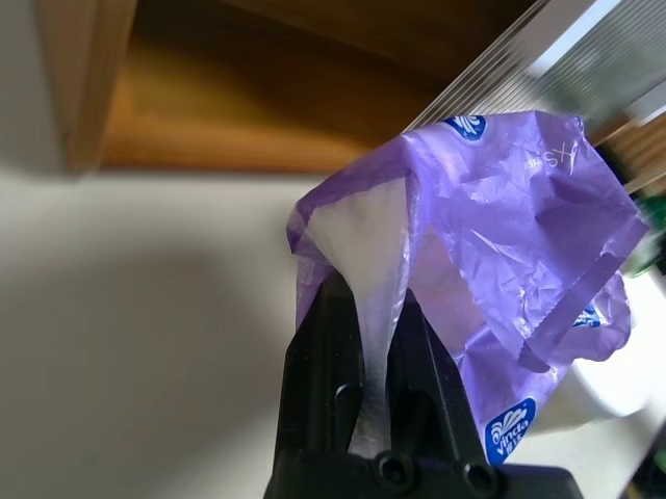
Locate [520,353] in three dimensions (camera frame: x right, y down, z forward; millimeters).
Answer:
(54, 30, 117)

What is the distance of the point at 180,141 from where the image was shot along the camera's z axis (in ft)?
0.732

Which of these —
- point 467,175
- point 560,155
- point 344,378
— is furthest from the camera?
point 560,155

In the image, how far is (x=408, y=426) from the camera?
70 mm

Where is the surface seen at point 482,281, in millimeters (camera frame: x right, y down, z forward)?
(40, 8, 110)

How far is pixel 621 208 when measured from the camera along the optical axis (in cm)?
14.4

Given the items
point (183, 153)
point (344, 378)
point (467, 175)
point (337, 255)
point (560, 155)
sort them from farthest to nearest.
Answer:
point (183, 153) > point (560, 155) > point (467, 175) > point (337, 255) > point (344, 378)

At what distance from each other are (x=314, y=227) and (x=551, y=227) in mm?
84

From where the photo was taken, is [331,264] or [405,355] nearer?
[405,355]

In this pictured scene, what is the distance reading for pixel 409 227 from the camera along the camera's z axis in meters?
0.074

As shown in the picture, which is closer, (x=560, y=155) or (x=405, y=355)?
(x=405, y=355)

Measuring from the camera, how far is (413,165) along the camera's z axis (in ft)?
0.268

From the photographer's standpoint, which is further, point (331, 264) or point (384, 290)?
point (331, 264)

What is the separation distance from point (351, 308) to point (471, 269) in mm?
46

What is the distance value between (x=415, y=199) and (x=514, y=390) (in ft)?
0.267

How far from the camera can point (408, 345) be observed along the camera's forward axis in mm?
73

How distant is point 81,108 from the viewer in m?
0.168

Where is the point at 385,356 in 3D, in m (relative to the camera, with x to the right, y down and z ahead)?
(0.010, 0.019, 0.074)

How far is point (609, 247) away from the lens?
0.136m

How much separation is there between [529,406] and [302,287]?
3.31 inches

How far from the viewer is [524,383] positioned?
0.409 feet

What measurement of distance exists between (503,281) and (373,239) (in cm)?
5.5

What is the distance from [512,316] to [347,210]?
0.061 meters
